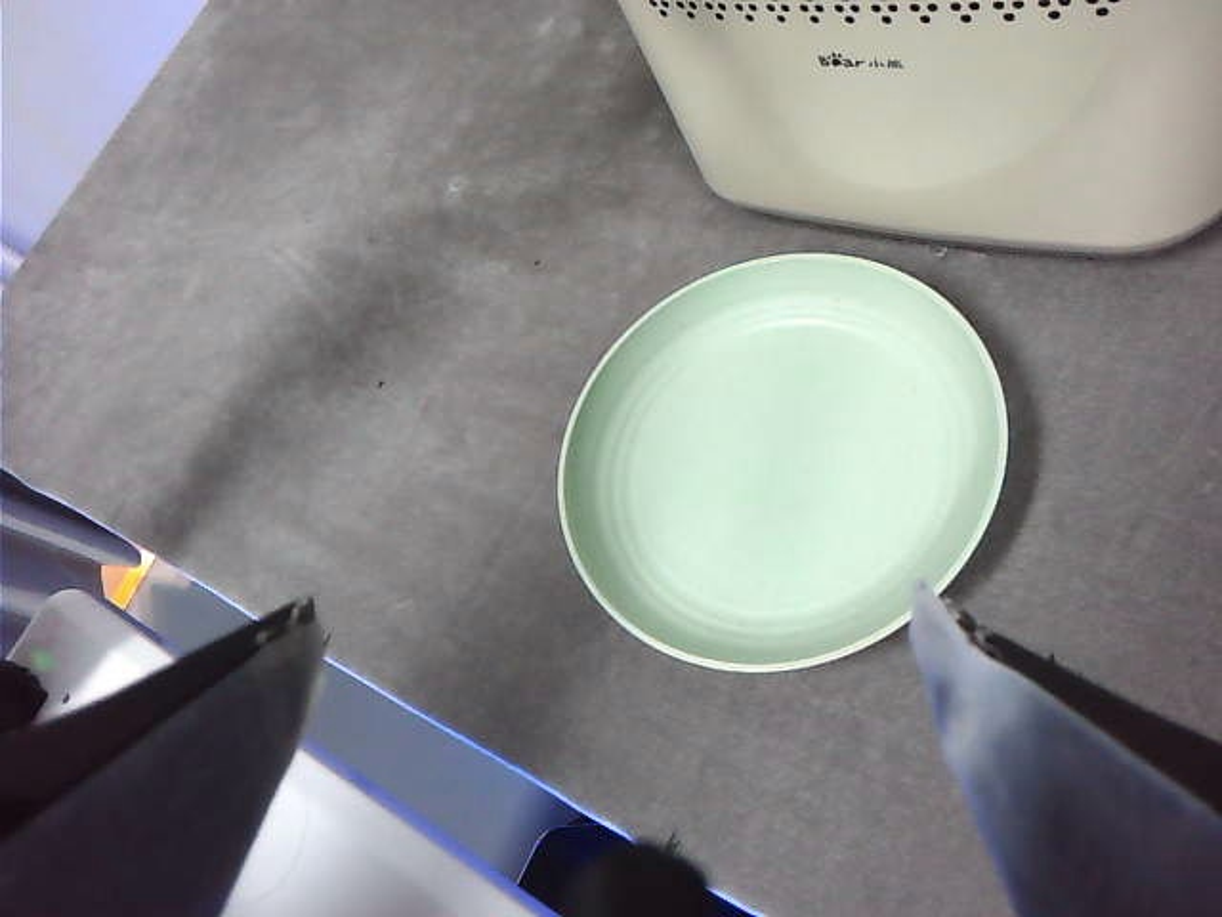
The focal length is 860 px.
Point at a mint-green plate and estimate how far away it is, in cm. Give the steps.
Pixel: (783, 453)
Endpoints: (611, 612), (953, 310)
Size in the image = √((953 - 611)² + (612 - 310)²) = 456 px
Physical size ≈ 19.4 cm
Distance = focal length · physical size / size in the image = 860 · 19.4 / 456 = 36.6 cm
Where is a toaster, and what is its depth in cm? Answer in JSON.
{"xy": [1007, 123], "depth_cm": 31.1}
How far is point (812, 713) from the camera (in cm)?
34.5
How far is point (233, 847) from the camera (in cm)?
10.5
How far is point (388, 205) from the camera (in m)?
0.59
